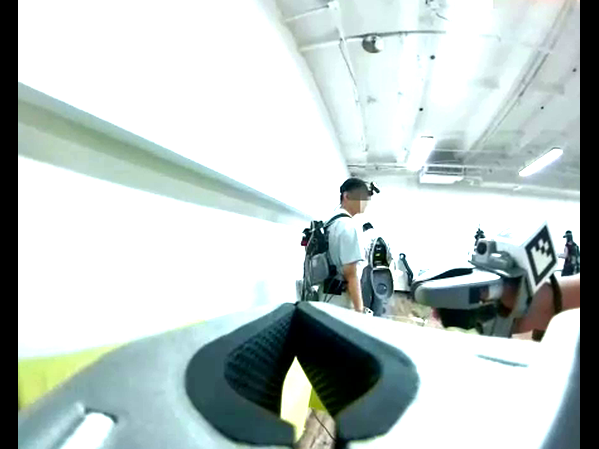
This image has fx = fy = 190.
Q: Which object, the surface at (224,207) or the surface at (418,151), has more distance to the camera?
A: The surface at (418,151).
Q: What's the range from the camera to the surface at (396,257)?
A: 432.6 centimeters.
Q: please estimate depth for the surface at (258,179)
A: 109.0 centimeters.
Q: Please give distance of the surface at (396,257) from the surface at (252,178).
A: 434.0 centimeters.
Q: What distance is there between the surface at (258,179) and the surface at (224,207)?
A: 25.7 centimeters.
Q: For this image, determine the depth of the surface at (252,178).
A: 103.2 centimeters.
